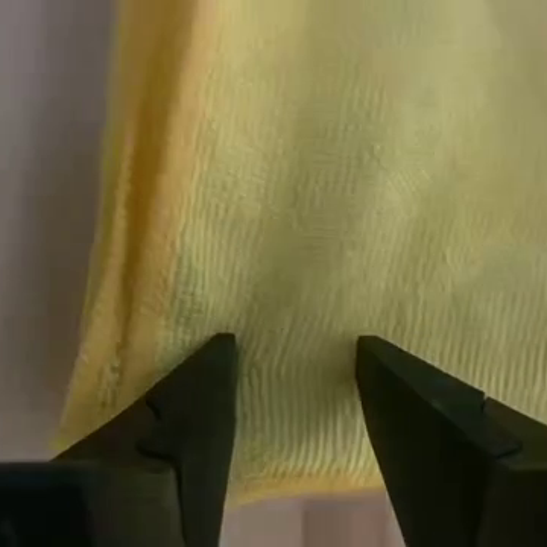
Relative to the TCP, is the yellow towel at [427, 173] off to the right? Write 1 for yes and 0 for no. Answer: 1
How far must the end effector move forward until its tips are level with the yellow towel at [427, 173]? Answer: approximately 0.7 inches
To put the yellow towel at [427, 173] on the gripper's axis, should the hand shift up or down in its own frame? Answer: up
